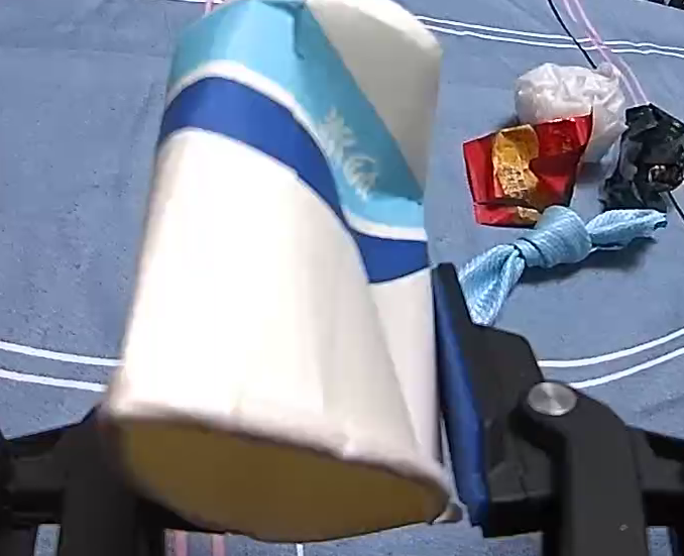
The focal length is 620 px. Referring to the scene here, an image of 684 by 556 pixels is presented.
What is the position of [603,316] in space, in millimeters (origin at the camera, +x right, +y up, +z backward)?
(147, -27, -331)

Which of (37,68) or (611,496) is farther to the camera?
(37,68)

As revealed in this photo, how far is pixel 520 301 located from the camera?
1.075ft

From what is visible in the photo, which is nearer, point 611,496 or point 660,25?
point 611,496

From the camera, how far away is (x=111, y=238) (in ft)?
0.975

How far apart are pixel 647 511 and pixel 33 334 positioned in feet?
0.844

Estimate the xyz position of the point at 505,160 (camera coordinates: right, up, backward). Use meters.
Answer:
(0.100, 0.069, -0.364)

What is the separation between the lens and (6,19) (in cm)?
37.1

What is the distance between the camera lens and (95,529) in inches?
2.46

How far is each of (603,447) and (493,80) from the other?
0.418m

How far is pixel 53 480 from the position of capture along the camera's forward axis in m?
0.073

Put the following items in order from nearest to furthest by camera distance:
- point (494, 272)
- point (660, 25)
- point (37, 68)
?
1. point (494, 272)
2. point (37, 68)
3. point (660, 25)

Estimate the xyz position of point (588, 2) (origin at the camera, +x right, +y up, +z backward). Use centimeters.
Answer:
(25.8, 27.3, -55.8)

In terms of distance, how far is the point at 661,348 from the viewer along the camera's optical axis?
32.0 cm

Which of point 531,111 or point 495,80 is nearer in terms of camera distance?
point 531,111

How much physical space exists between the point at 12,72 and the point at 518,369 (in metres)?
0.375

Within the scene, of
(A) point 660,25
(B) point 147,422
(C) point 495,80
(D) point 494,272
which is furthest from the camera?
(A) point 660,25

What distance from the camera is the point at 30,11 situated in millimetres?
381

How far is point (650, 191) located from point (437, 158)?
144 mm

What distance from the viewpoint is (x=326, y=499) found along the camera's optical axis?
0.068 metres

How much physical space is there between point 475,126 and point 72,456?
37.7 centimetres

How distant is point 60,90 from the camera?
34.5 cm

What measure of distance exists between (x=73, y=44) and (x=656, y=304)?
41.1 centimetres
